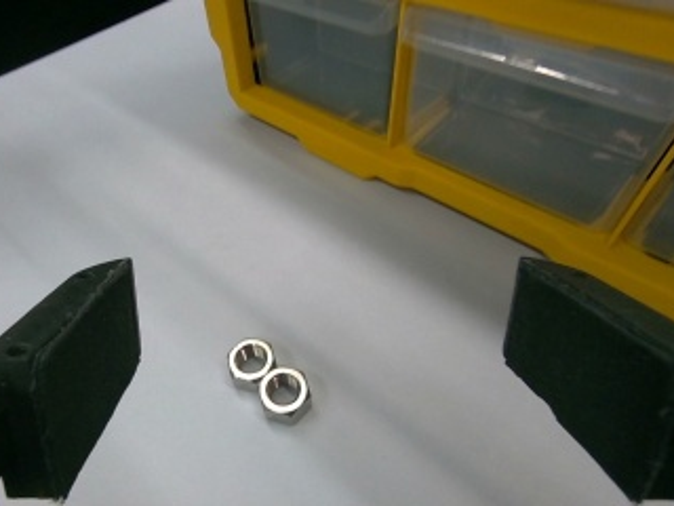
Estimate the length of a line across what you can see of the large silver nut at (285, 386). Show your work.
True size ≈ 2.2 cm
Edges: (285, 367), (285, 422)
Size in pixels = 422 − 367 = 55 px
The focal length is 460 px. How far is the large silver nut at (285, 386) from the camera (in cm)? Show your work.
Distance = focal length × true size ÷ size in pixels = 460 × 2.2 ÷ 55 = 18.4 cm
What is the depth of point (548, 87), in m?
0.177
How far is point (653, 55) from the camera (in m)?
0.152
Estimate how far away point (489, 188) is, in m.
0.239
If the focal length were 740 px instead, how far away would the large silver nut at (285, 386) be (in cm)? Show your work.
Distance = focal length × true size ÷ size in pixels = 740 × 2.2 ÷ 55 = 29.6 cm
